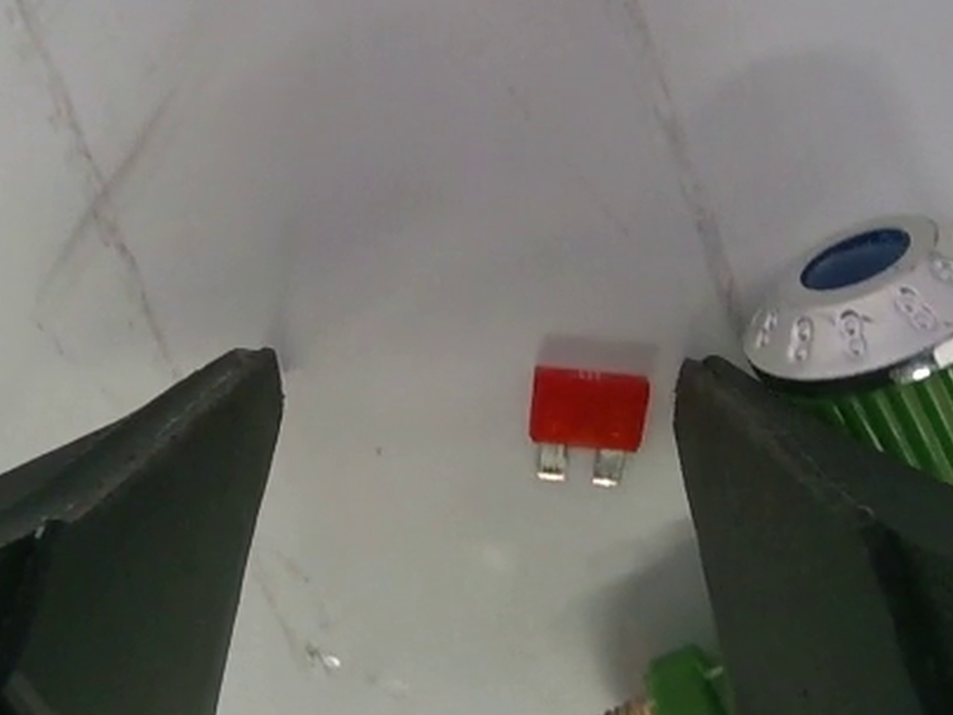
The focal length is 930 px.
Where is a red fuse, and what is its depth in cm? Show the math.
Pixel: (589, 403)
Edge pixels: (533, 407), (645, 417)
Size in the image = √((645 − 533)² + (417 − 407)²) = 112 px
Physical size ≈ 1.8 cm
Depth = focal length × physical size / size in the image = 930 × 1.8 / 112 = 14.9 cm
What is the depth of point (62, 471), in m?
0.092
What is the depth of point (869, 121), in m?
0.142
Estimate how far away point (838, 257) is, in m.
0.128
